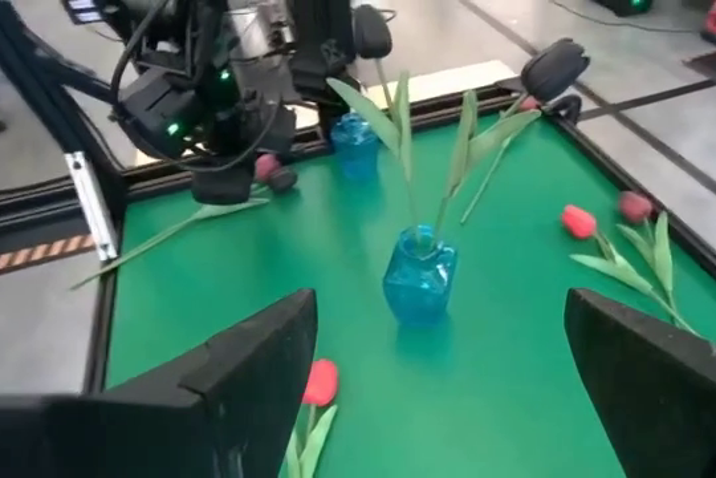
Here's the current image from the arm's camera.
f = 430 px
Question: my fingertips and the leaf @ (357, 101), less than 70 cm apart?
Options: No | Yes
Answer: Yes

